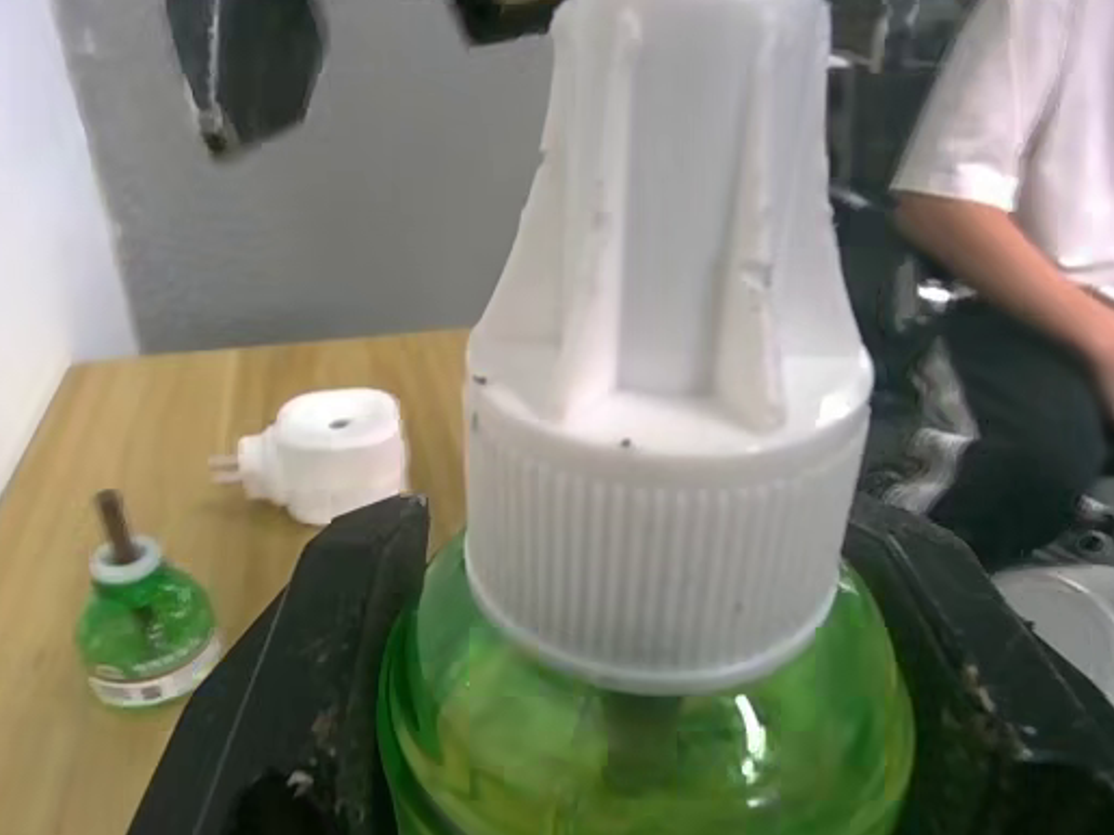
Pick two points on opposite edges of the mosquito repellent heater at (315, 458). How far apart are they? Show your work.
Real span ~ 7.5 cm
Endpoints: (243, 488), (401, 423)
Apparent span = sqrt((401 - 243)**2 + (488 - 423)**2) = 171 px
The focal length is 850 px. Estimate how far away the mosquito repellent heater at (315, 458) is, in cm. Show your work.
Depth = focal length * real span / apparent span = 850 * 7.5 / 171 = 37.3 cm
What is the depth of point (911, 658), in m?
0.07
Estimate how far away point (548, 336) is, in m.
0.06
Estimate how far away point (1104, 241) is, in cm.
90.3
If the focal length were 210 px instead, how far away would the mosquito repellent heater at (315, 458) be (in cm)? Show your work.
Depth = focal length * real span / apparent span = 210 * 7.5 / 171 = 9.2 cm
